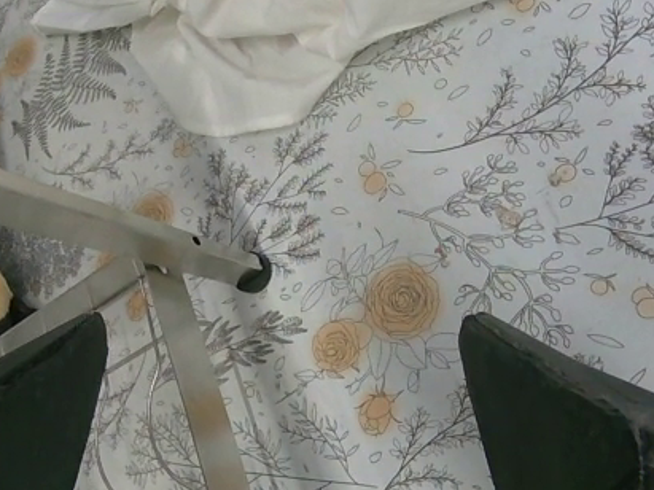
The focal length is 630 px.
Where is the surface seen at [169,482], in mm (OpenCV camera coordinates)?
(-90, 136, 348)

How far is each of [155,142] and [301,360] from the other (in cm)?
19.0

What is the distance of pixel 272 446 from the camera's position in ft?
1.06

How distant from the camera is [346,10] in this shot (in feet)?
1.06

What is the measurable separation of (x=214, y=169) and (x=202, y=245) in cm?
9.8

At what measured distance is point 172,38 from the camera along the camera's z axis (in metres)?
0.41

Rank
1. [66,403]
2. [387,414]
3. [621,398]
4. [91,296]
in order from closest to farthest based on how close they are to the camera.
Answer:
[621,398] → [66,403] → [387,414] → [91,296]

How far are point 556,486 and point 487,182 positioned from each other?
222mm

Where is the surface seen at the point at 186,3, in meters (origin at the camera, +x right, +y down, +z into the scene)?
(-0.086, -0.147, 0.375)

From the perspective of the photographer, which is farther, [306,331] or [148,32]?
[148,32]

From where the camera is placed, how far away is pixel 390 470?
29.5 cm

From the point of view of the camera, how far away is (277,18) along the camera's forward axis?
350 mm

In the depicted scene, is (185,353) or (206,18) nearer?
(185,353)

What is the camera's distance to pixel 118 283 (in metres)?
0.32

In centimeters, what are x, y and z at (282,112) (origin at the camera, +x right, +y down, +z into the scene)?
(-2.6, -7.7, 36.1)

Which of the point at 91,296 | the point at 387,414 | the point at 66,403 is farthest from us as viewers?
the point at 91,296

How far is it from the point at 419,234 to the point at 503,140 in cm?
6.1

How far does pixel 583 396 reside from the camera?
95 mm

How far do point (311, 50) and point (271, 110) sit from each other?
41mm

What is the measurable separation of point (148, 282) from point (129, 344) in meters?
0.11

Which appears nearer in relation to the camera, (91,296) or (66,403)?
(66,403)

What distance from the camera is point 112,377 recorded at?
15.23 inches

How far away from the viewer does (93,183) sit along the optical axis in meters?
0.44
